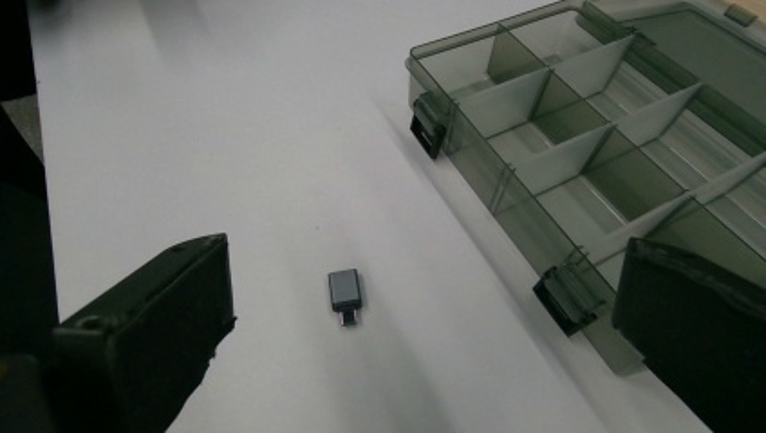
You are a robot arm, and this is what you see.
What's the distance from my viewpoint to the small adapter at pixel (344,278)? Roughly 0.191 meters
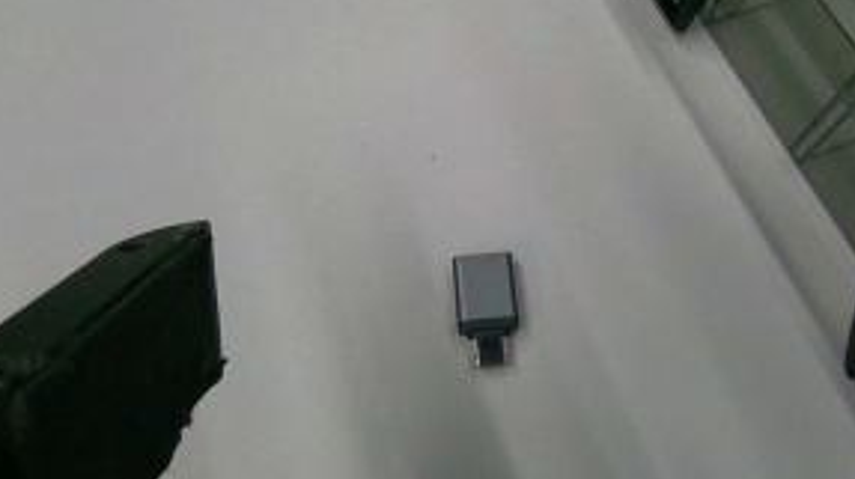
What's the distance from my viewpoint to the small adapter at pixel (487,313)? Roughly 0.149 meters
